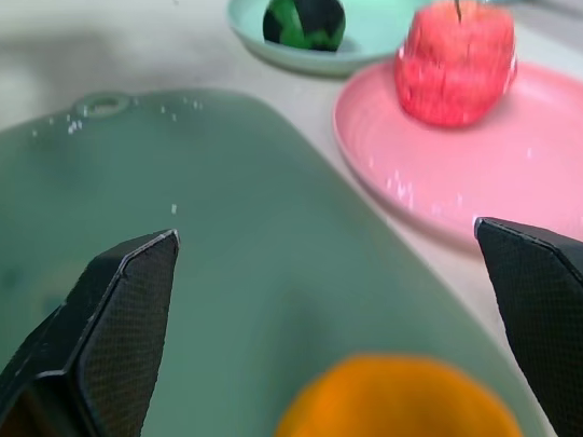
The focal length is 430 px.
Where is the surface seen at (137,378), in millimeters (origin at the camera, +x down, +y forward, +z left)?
(27, 73, 27)

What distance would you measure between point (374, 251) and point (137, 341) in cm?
15.4

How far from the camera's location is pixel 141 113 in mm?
283

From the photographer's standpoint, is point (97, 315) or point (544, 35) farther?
point (544, 35)

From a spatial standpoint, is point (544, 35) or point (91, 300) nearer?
point (91, 300)

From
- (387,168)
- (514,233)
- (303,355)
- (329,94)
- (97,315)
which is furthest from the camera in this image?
(329,94)

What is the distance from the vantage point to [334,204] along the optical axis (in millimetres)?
234

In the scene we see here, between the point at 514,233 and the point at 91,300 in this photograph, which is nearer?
the point at 91,300

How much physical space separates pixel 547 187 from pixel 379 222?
4.32 inches

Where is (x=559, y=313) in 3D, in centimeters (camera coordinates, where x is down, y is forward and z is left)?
(1.6, 7.2, -4.5)

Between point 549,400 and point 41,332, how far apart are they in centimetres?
8.4

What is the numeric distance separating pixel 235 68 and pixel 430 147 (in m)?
0.172

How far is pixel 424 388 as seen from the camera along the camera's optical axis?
0.360 ft

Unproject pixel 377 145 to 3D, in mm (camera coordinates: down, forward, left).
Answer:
(-47, 273, -55)

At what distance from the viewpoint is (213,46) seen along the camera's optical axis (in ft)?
1.232

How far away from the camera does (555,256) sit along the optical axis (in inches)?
2.88

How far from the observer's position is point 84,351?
0.058m

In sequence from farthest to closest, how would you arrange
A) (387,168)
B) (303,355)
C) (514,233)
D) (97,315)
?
1. (387,168)
2. (303,355)
3. (514,233)
4. (97,315)

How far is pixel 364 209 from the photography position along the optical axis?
0.762 feet

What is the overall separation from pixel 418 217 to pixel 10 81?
1.036ft

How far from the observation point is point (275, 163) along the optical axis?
25.5 cm

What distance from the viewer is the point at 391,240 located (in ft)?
0.716

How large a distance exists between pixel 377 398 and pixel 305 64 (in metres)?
0.276
